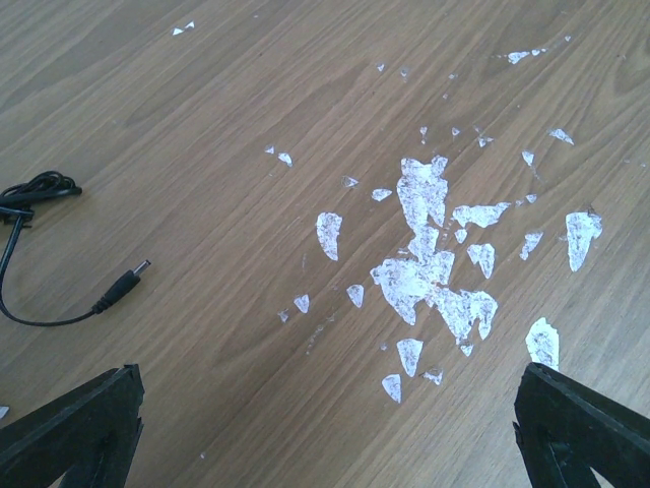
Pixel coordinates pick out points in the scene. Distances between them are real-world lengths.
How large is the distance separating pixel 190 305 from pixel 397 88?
17.2cm

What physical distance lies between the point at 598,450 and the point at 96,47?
0.324 m

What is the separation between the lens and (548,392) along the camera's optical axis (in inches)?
3.19

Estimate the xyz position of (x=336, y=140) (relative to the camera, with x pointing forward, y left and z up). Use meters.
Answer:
(0.229, -0.008, 0.062)

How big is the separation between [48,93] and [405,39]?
0.230 metres

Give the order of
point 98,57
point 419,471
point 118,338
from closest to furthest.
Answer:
point 419,471 < point 118,338 < point 98,57

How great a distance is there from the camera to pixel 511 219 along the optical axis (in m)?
0.209

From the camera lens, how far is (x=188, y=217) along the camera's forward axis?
21.9 cm

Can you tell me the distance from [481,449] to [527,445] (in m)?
0.102

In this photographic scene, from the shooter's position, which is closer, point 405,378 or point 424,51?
point 405,378

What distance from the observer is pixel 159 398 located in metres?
0.190

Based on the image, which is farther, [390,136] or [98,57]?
[98,57]

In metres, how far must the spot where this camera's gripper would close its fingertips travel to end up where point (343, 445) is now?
0.101

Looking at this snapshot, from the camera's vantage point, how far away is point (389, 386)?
0.186m

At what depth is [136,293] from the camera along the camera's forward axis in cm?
20.7

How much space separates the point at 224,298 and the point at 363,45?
0.178 meters

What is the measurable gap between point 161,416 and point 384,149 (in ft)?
0.587

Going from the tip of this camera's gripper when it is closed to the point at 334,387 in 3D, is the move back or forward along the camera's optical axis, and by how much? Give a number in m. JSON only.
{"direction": "forward", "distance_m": 0.092}

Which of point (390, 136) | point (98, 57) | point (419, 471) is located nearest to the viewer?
point (419, 471)

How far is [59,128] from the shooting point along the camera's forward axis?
0.795 ft

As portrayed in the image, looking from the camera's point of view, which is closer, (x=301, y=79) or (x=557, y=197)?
(x=557, y=197)

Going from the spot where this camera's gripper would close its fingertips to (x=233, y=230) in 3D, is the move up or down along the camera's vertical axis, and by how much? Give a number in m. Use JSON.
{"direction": "up", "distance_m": 0.044}

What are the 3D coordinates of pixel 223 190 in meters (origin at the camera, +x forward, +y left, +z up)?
(0.223, 0.056, 0.032)

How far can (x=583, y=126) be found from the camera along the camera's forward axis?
224mm

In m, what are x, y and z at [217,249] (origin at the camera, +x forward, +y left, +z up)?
(0.212, 0.056, -0.001)

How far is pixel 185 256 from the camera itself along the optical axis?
0.694 feet

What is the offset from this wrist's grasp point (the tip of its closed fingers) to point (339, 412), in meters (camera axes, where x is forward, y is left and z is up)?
(0.089, -0.007, -0.042)
